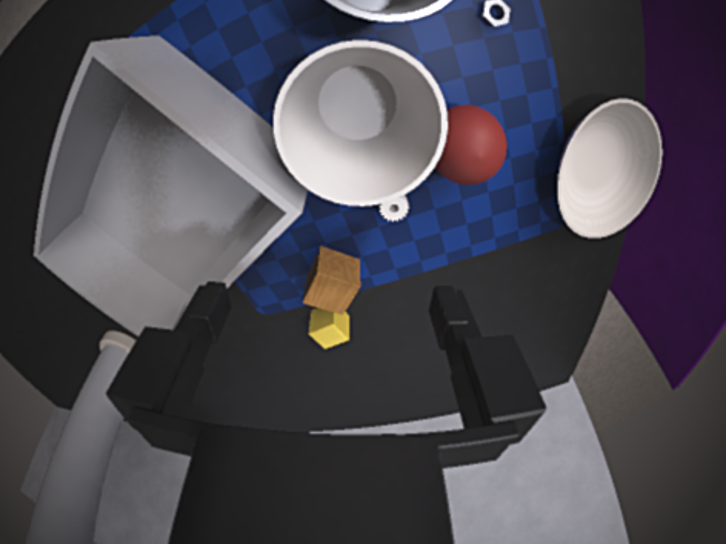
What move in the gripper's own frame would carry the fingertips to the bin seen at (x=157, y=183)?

16.0 cm left; 2.2 cm up; 12.4 cm forward

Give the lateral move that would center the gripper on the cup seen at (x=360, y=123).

1.9 cm right

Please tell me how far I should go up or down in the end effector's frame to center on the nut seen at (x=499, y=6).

16.4 cm up

